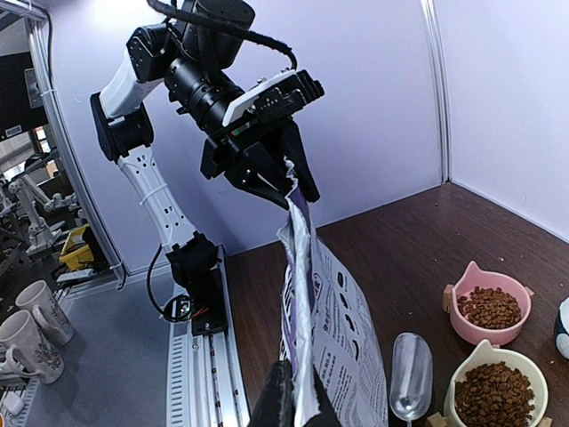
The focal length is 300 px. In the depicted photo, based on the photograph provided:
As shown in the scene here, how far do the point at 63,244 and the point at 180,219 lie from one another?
0.913 metres

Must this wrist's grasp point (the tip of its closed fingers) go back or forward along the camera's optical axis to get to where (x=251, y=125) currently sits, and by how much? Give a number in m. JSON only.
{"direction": "forward", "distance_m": 0.167}

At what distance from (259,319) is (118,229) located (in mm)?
445

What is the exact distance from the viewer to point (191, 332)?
51.6 centimetres

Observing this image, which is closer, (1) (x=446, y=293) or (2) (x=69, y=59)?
(1) (x=446, y=293)

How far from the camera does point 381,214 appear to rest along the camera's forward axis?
0.759 m

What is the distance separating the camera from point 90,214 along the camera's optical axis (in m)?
0.648

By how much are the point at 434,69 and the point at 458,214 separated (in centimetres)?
42.6

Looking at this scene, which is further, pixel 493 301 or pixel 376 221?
pixel 376 221

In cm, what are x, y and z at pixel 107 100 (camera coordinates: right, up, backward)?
(-29.4, 18.0, -40.5)

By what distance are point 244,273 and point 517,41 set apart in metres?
0.825

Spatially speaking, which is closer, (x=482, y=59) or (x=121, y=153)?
(x=121, y=153)

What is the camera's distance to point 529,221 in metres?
0.565

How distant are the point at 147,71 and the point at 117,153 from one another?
0.758ft

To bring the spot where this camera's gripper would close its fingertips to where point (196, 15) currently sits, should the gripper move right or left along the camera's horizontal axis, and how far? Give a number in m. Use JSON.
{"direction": "left", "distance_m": 0.073}

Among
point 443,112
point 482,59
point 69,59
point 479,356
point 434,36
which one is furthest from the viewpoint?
point 443,112

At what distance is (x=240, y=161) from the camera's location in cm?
26.4

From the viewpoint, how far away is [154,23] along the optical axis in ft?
1.748

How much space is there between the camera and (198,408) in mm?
365

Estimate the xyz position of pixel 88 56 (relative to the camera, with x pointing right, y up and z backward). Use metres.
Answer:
(-0.456, 0.353, -0.519)

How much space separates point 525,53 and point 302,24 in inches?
20.65

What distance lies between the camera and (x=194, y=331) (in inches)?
20.03

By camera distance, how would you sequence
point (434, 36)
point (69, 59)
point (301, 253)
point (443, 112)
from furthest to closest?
point (443, 112), point (434, 36), point (69, 59), point (301, 253)

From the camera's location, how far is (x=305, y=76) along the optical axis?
0.643 ft

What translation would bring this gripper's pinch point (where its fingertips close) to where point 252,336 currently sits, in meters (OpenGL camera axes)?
(-0.065, -0.161, -0.396)

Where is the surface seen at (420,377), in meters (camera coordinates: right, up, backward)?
(0.163, -0.206, -0.311)

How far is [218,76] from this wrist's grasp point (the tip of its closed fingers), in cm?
26.3
